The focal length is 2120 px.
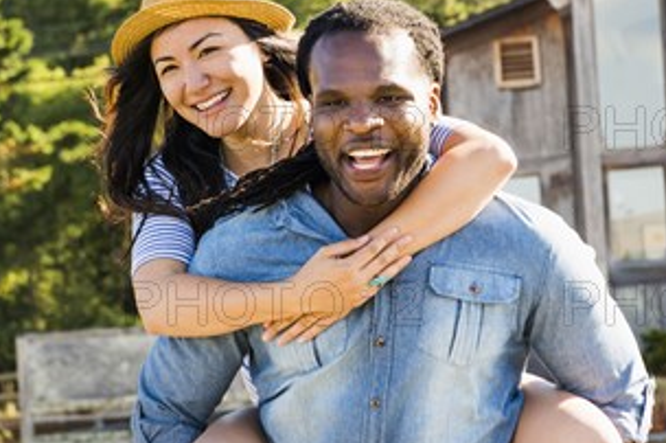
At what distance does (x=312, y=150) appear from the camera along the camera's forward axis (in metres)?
3.40

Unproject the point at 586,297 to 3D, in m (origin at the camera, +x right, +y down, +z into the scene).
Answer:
(0.39, 0.12, 3.25)

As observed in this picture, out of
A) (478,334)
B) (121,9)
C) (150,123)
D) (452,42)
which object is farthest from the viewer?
(121,9)

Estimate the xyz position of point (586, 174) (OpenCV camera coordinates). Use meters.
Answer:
(2.42, -0.45, 20.28)

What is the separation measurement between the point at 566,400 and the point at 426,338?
236 millimetres

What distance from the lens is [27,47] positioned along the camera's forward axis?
34.4 m

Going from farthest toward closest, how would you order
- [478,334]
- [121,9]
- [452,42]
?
[121,9]
[452,42]
[478,334]

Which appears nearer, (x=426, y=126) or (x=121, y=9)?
(x=426, y=126)

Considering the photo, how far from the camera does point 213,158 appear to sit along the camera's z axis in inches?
159

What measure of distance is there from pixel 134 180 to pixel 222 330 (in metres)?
0.72

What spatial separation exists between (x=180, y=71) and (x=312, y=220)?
74 centimetres

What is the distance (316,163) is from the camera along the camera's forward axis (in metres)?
3.39

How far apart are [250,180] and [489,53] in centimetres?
1800

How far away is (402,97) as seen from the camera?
10.5ft

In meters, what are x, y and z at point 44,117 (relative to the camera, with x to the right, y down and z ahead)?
(-4.63, -1.67, 34.09)

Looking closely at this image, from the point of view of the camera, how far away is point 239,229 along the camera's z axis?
3450mm

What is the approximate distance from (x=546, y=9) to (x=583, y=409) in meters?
18.1

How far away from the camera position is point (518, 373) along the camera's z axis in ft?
10.8

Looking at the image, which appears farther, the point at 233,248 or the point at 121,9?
the point at 121,9

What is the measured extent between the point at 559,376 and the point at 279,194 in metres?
0.53

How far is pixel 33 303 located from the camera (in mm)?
39765

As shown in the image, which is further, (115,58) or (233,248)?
(115,58)

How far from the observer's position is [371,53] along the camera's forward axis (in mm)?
3207
